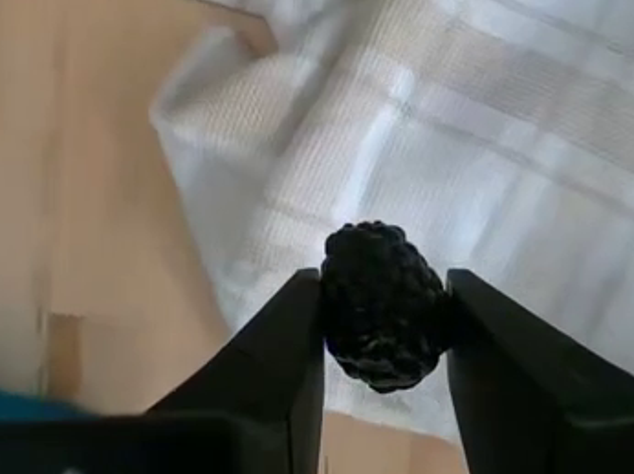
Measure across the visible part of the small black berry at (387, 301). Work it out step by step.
Real span ≈ 2.8 cm
Opposite edges: (387, 224), (387, 392)
Span in pixels = 392 − 224 = 168 px
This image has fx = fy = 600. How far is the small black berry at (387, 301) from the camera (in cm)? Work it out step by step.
Distance from the camera = focal length × real span ÷ span in pixels = 600 × 2.8 ÷ 168 = 10.0 cm
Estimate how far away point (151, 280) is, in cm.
20.5
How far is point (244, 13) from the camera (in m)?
0.192
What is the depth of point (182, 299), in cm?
20.5
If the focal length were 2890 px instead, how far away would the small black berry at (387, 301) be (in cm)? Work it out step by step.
Distance from the camera = focal length × real span ÷ span in pixels = 2890 × 2.8 ÷ 168 = 48.2 cm
